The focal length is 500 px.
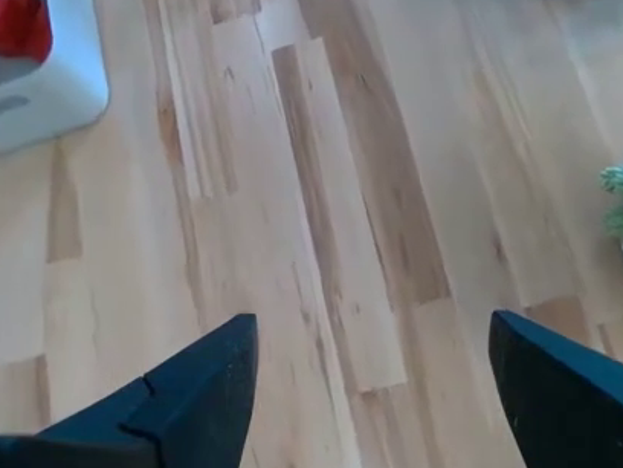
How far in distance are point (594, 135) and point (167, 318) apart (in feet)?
1.126

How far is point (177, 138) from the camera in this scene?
0.410m

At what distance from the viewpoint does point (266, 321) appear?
36.2 centimetres

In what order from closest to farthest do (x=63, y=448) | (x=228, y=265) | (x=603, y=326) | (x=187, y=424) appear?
(x=63, y=448), (x=187, y=424), (x=603, y=326), (x=228, y=265)

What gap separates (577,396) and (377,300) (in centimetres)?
28.1

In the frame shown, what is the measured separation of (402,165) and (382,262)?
0.246ft

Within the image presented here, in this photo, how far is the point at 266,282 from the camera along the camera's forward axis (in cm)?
36.8

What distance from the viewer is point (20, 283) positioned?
1.320ft

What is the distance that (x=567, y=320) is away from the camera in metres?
0.326

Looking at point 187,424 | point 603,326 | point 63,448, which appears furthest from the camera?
point 603,326

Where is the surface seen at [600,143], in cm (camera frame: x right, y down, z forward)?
(21.0, -6.6, 35.0)

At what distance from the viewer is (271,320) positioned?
361 millimetres

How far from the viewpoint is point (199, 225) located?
38.8 cm

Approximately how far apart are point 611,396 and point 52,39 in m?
0.392

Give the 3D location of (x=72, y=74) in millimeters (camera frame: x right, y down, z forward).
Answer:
(-176, -117, 373)

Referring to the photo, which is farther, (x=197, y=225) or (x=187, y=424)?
(x=197, y=225)

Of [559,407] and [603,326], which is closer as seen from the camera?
[559,407]

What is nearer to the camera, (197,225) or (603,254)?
(603,254)

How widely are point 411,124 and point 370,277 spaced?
0.400 ft

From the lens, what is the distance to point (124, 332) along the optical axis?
37.8 cm

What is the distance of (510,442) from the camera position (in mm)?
315

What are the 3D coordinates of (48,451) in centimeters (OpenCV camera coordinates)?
(-2.1, 1.8, 4.1)

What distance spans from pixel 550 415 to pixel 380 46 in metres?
0.367
